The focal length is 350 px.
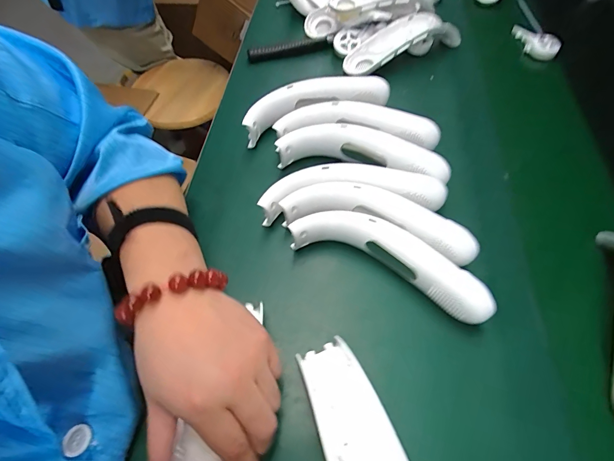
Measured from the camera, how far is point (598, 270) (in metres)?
0.377

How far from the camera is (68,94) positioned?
28.6 cm

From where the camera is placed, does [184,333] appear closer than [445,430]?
Yes

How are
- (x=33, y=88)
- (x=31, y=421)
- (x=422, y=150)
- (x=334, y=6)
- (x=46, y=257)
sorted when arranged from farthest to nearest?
(x=334, y=6) > (x=422, y=150) > (x=33, y=88) > (x=46, y=257) > (x=31, y=421)

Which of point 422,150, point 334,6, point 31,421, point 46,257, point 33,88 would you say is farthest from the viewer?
point 334,6

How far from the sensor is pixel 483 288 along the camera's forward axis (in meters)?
0.307

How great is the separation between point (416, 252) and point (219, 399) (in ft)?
0.690

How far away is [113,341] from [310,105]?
13.46 inches

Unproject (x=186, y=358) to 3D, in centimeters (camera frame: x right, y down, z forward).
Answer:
(-7.8, 8.3, 22.8)

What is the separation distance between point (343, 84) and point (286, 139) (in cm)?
11.7

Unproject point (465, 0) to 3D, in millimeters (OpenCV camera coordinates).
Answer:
(300, -435, 668)

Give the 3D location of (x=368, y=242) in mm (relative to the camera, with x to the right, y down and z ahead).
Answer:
(62, 12, 355)

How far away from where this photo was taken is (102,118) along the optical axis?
1.017 feet

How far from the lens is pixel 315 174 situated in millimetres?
389

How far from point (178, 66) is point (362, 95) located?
0.845 metres

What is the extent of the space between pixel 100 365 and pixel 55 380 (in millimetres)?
28

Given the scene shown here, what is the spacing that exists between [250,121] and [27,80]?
0.755 ft

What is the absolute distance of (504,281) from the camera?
0.390m

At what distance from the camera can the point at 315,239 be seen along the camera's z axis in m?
0.381

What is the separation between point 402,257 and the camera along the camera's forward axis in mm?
337

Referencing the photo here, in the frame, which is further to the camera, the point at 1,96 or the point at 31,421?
the point at 1,96

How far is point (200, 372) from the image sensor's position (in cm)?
22.4
